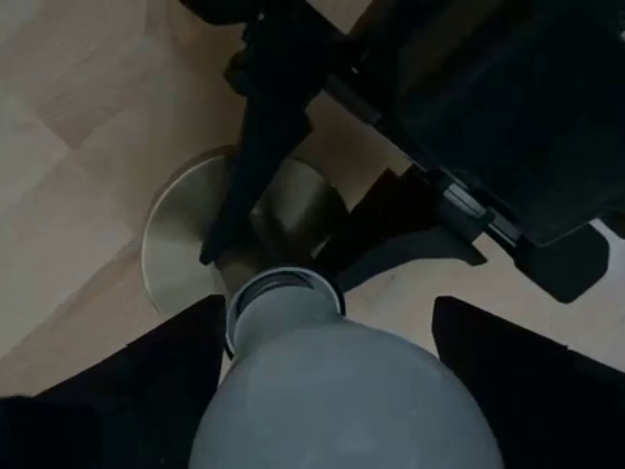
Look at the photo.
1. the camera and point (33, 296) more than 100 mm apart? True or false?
true
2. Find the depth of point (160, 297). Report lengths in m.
The camera is 0.203 m from point (160, 297).
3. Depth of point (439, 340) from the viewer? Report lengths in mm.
Estimated at 105 mm.
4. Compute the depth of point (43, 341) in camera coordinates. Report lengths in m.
Roughly 0.195 m from the viewpoint.
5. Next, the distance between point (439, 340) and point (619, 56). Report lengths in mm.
Somewhere around 67 mm.
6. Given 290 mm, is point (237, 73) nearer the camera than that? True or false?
true
